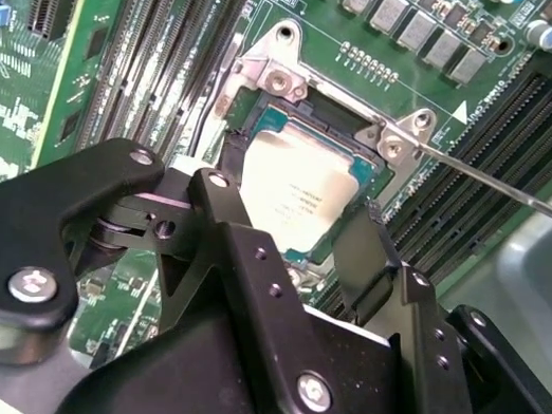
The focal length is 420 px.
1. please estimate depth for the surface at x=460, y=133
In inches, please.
5.9 inches
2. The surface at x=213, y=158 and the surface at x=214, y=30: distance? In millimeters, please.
45 millimeters
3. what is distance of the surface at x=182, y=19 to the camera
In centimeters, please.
13.0 centimeters
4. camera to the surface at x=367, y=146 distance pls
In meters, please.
0.151 meters
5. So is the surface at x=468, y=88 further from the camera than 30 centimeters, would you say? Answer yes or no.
no
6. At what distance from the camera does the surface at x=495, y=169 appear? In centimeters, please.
15.6 centimeters
